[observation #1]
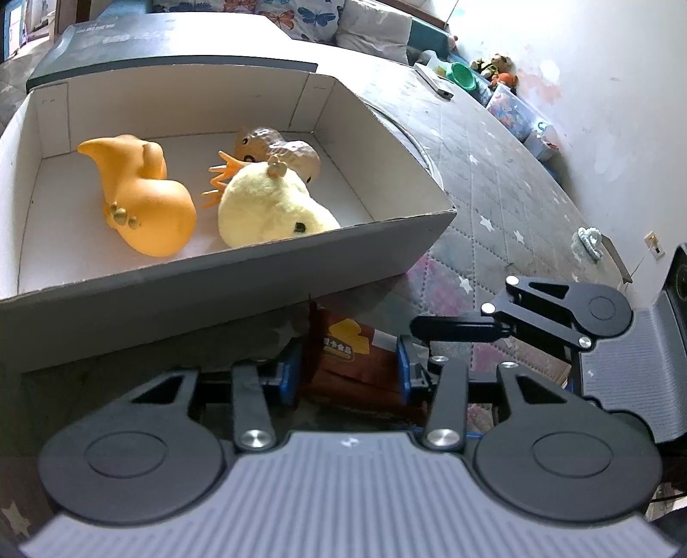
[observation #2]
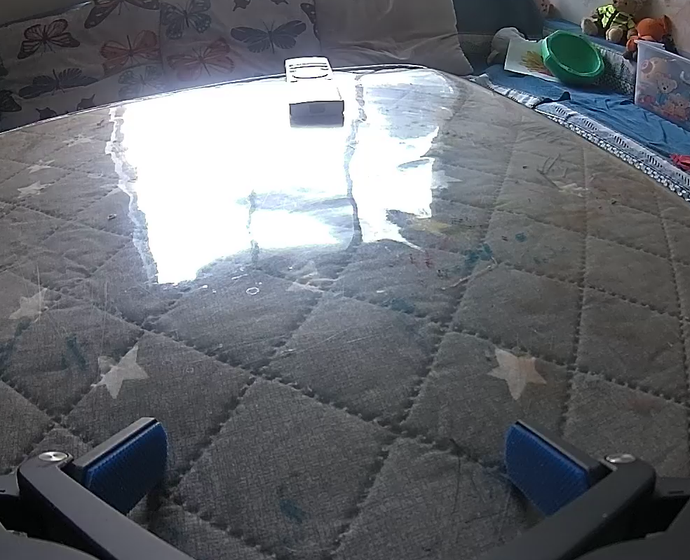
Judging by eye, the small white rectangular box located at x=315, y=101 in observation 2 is 418 mm from the camera.
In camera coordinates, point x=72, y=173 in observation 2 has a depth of 338 mm.
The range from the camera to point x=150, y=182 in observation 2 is 323 mm.
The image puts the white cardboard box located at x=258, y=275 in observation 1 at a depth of 133 mm.
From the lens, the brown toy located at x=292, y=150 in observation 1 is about 201 mm away.
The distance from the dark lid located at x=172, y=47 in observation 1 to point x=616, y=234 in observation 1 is 2432 mm.
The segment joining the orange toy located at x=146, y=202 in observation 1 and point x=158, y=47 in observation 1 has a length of 179 mm.
